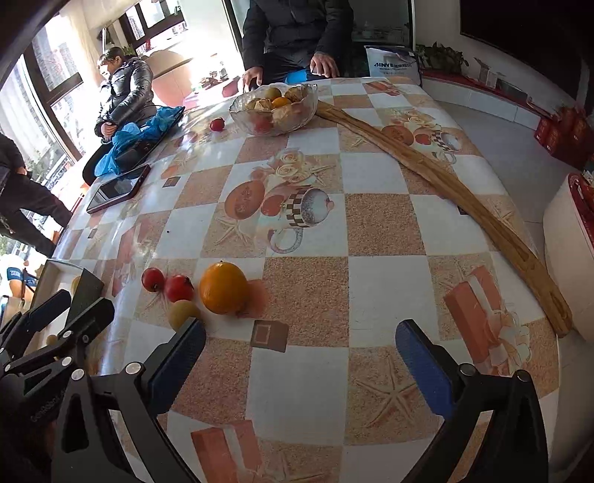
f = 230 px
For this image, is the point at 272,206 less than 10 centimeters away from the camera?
No.
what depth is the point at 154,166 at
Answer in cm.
Depth: 30.7 centimeters.
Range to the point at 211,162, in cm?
It's roughly 26.7 centimeters from the lens.
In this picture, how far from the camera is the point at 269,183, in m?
I'd say 0.223 meters.
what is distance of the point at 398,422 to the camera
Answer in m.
Roughly 0.102 meters from the viewpoint.
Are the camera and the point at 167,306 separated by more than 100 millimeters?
Yes.
